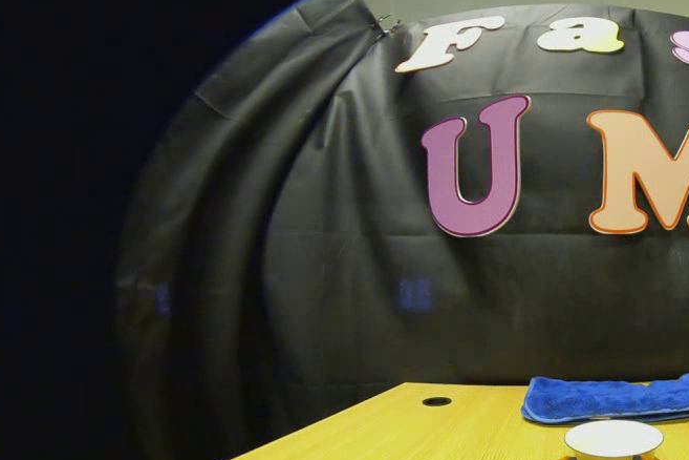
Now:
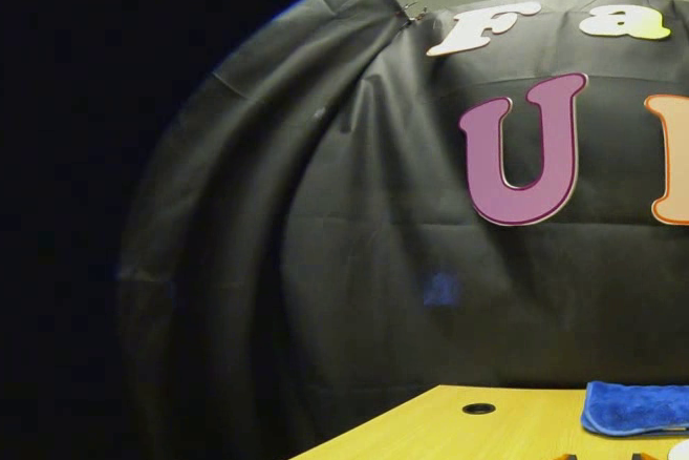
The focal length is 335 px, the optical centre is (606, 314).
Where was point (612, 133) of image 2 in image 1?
[558, 148]
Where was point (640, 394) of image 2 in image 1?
[577, 388]
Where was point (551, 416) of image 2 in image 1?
[499, 408]
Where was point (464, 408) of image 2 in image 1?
[423, 401]
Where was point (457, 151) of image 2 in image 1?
[419, 167]
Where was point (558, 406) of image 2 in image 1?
[506, 400]
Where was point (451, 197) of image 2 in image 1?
[413, 210]
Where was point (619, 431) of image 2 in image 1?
[551, 419]
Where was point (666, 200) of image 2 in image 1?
[603, 211]
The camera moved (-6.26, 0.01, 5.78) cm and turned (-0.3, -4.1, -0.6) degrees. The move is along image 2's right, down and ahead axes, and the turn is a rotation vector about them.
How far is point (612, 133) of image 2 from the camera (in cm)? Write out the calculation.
Match in image 1: (558, 148)
Lens distortion: too large to triangulate
Depth ≈ 54.4 cm
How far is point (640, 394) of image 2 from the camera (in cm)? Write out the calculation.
Match in image 1: (577, 388)
Lens distortion: too large to triangulate
Depth ≈ 48.4 cm
